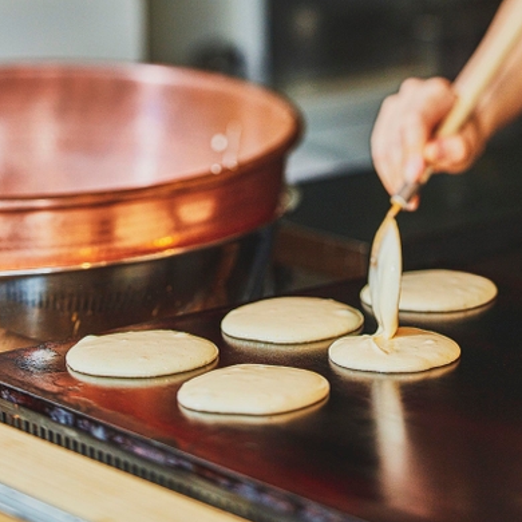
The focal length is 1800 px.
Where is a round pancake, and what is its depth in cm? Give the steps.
Position in the image: (139, 354)
Edge pixels: (64, 358), (217, 351)
Apparent size = √((217 − 64)² + (358 − 351)²) = 153 px
Real size ≈ 10.3 cm
Depth = focal length × real size ÷ apparent size = 1800 × 10.3 ÷ 153 = 121.2 cm
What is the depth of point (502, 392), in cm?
114.9
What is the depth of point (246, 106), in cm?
165.4
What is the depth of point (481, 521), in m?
0.966
